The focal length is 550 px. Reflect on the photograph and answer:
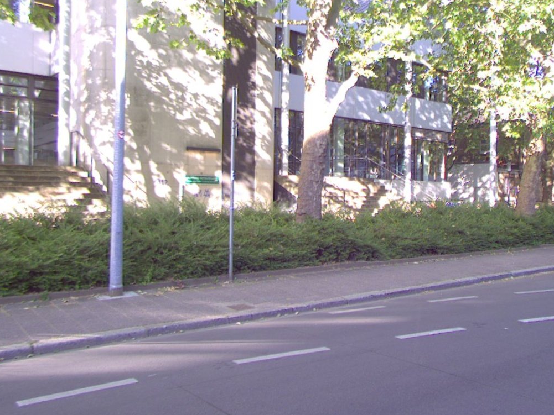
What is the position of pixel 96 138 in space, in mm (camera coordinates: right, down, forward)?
(-5431, -2008, 16849)

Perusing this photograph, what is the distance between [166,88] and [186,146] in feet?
6.07

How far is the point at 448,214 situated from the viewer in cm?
1515

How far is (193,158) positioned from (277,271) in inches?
347

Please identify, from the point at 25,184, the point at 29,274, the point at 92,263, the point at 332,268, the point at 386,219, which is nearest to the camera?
the point at 29,274

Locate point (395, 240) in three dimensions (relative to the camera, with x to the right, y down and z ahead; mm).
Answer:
(2743, 719, 12509)

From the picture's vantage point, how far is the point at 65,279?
26.4 ft

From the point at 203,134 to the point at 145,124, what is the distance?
6.63 feet

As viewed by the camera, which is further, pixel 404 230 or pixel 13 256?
pixel 404 230

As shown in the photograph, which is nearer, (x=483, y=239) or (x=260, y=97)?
(x=483, y=239)

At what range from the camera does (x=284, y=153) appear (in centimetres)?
2145

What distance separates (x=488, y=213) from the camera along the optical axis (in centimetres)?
1615

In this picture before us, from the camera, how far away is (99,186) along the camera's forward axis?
16.9 metres

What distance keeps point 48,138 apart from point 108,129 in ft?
21.5

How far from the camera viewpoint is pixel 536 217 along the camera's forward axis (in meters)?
16.2

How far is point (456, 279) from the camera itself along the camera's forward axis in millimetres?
10118

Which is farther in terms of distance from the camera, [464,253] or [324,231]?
[464,253]

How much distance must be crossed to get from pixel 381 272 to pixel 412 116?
901 inches

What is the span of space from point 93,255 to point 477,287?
21.3ft

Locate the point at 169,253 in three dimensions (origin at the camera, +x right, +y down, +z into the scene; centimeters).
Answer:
(-177, 73, 918)

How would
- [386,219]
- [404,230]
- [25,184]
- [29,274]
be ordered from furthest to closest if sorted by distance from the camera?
[25,184] > [386,219] > [404,230] > [29,274]

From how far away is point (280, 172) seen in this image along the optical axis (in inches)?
837

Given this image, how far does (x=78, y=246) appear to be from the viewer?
8.45 m
